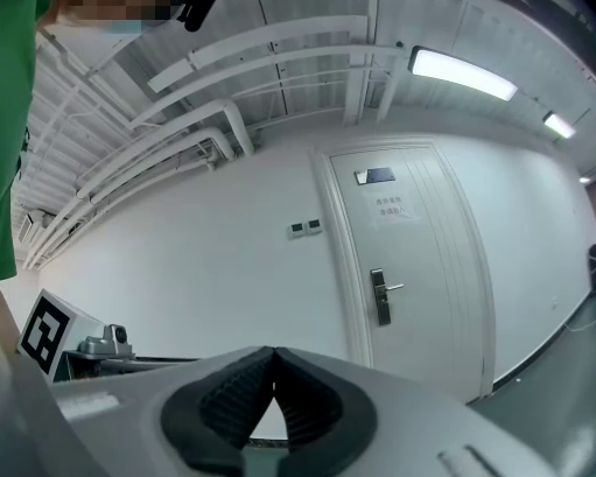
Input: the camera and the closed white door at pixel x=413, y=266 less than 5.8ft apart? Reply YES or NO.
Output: YES.
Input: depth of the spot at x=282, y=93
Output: 4.0ft, roughly.
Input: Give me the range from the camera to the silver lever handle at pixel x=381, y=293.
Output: 3.2ft.
